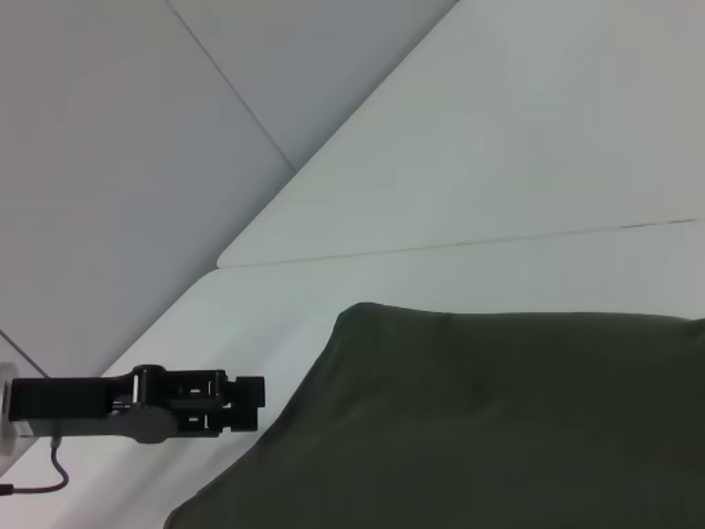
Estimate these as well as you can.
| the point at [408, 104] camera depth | 101.3 cm |
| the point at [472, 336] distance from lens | 52.0 cm |
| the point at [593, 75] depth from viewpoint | 73.5 cm |
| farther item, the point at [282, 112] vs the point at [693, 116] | the point at [282, 112] |
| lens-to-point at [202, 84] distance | 101.4 cm |
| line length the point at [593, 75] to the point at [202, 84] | 48.3 cm |
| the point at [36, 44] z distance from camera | 90.2 cm |
